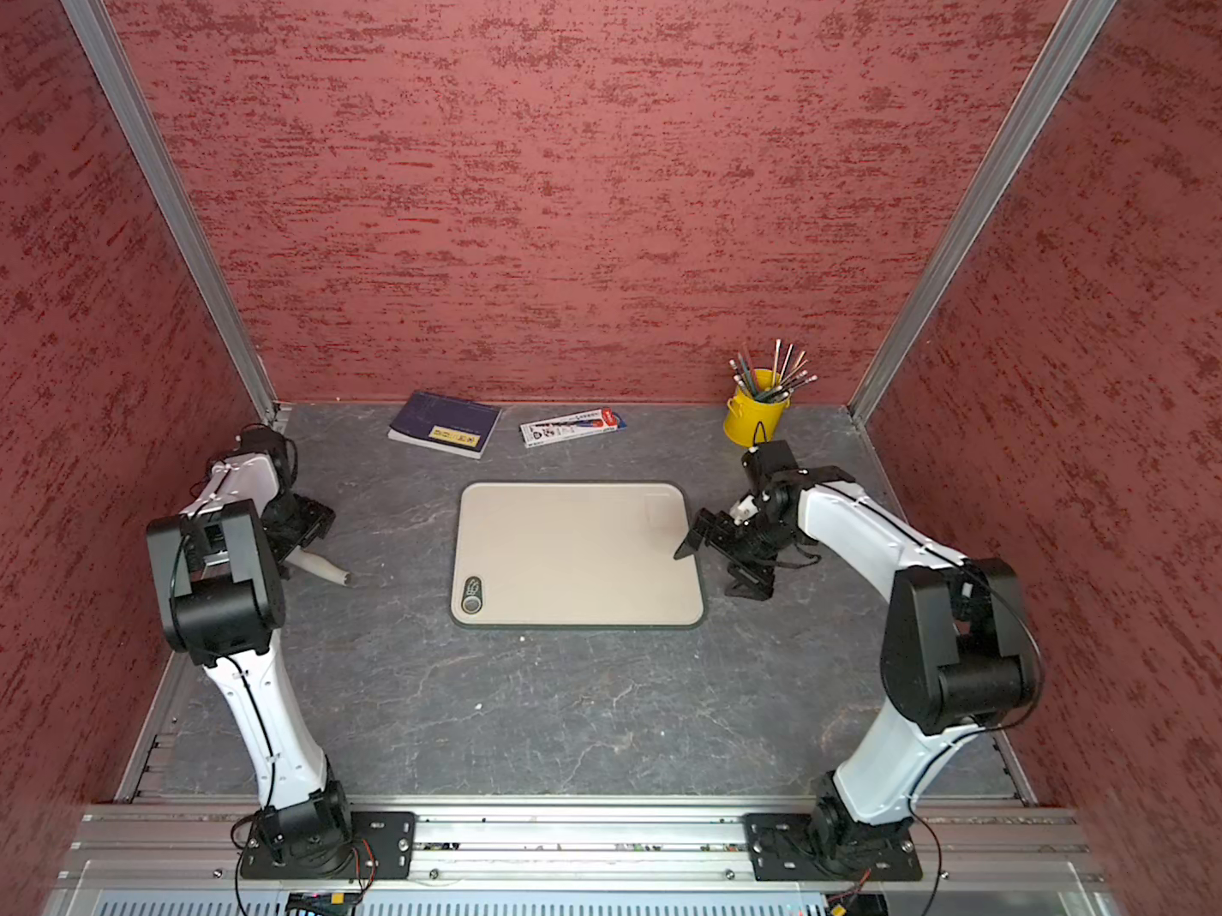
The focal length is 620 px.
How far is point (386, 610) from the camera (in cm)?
95.4
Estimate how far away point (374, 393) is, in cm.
125.6
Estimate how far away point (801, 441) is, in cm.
118.7
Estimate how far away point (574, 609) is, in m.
0.953
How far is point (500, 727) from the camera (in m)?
0.846
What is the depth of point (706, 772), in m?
0.816
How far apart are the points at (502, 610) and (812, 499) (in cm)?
48.6
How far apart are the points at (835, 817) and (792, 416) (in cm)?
74.8
